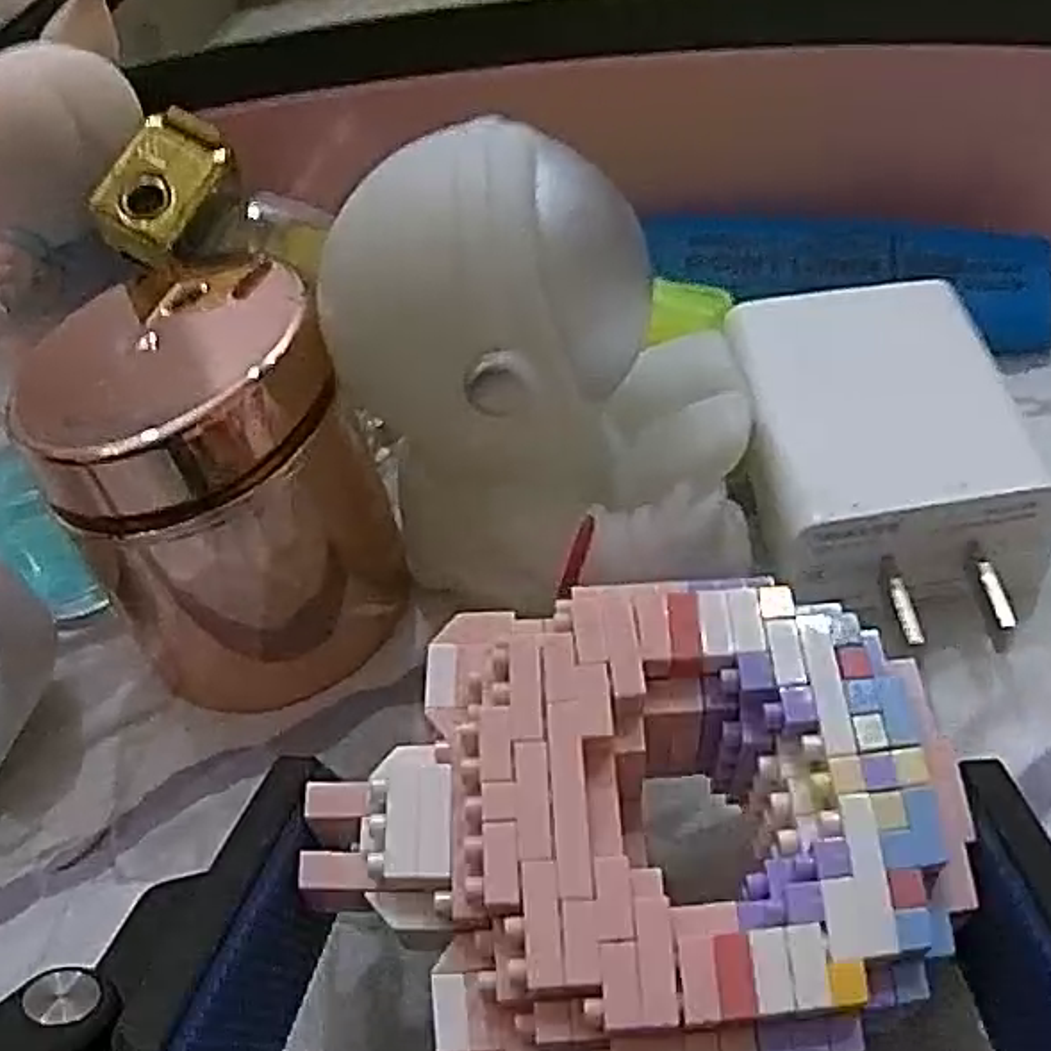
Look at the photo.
**Is the horizontal gap from the rose-gold jar at column 209, row 491 to the left edge bigger than half the image width?**
no

**Someone sees this photo reflected in a mirror. Which half, right or left, should they look at to find the white charger at column 894, row 438?**
left

**If a box is put right beside the rose-gold jar at column 209, row 491 on its right-hand side in the picture, is it horizontally closer to the white charger at column 894, row 438 than the rose-gold jar at column 209, row 491 is?**
yes

